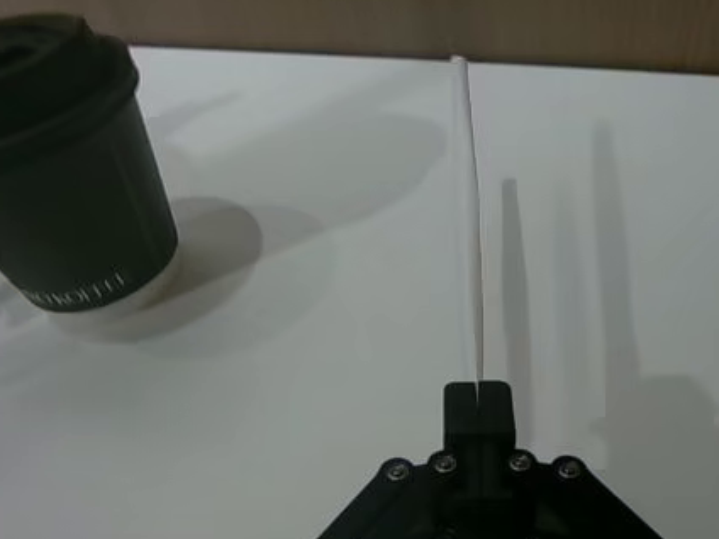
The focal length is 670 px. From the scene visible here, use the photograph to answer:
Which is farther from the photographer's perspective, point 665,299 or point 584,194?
point 584,194

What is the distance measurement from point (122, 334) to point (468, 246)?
0.149 m

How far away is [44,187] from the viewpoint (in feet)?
0.771

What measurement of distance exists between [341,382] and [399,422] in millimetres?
30

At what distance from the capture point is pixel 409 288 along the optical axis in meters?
0.279

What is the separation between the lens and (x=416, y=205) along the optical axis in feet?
1.030

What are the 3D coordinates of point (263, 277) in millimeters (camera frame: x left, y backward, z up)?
(41, -300, -3)

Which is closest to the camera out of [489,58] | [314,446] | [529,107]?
[314,446]

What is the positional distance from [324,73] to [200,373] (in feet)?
0.738

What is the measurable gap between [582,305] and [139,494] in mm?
175

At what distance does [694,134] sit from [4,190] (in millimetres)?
293

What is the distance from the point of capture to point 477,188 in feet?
1.014

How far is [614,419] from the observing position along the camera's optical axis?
0.716 ft

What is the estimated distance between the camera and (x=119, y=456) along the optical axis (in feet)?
0.817

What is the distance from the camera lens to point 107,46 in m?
0.252

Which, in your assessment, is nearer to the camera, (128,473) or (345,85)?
(128,473)

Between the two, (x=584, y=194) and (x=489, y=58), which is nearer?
(x=584, y=194)

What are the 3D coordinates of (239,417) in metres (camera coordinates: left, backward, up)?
(0.043, -0.250, -0.054)

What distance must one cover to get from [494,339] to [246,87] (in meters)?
0.252

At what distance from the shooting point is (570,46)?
37.1cm

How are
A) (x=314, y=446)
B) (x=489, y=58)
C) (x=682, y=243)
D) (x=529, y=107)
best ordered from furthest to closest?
(x=489, y=58), (x=529, y=107), (x=682, y=243), (x=314, y=446)

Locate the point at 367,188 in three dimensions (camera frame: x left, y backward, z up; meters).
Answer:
(-0.004, -0.330, 0.040)

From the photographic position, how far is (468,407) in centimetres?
15.7
